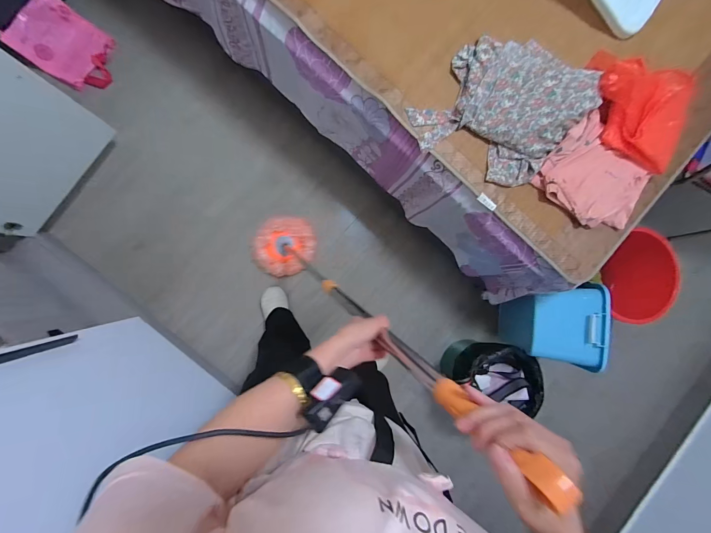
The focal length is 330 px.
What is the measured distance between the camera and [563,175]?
798 mm

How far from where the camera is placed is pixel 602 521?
1549mm

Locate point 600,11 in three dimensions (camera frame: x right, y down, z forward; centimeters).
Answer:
(59.7, -62.2, 80.1)

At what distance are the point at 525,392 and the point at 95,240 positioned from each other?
163.8 cm

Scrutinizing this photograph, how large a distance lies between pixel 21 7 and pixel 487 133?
4.822 ft

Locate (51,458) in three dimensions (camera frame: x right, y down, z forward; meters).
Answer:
(-0.738, 0.466, 0.799)

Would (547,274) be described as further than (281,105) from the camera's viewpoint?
No

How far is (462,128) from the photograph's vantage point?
2.609 ft

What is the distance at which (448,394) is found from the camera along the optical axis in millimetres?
347

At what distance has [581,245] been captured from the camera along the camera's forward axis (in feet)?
2.684

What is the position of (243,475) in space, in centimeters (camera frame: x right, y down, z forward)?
(-11.3, 21.0, 33.0)

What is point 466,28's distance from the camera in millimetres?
783

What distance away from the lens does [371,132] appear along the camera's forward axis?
876 mm

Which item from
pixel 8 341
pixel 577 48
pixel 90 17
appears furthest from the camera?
pixel 90 17

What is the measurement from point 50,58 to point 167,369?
1.092 metres

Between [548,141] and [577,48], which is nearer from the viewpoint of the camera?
[548,141]

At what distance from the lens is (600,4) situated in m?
0.795

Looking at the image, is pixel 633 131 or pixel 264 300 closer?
pixel 633 131

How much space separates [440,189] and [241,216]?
888 mm

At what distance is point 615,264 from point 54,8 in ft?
7.008

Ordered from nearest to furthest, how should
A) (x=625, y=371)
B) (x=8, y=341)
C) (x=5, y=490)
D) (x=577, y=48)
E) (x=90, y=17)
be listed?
(x=5, y=490) < (x=8, y=341) < (x=577, y=48) < (x=90, y=17) < (x=625, y=371)

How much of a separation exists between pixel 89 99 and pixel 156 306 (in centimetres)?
78.0

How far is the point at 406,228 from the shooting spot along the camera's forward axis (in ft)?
4.400
